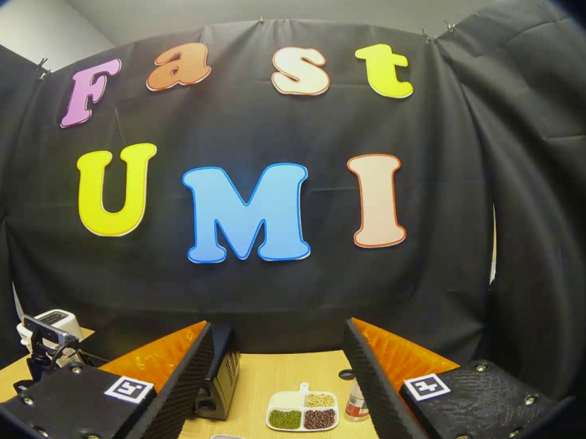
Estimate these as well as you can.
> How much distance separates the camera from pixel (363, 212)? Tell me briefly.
Maybe 73.8 cm.
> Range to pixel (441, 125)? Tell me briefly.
The camera is 73.8 cm from pixel (441, 125).
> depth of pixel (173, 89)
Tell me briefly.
Depth: 67.1 cm.
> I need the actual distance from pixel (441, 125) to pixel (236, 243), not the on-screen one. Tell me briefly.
I get 81.9 cm.
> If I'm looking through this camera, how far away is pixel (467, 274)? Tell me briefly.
About 71.3 cm from the camera.
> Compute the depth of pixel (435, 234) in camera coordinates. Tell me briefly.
Depth: 74.2 cm.
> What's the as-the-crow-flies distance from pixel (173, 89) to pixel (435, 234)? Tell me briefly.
~100.7 cm
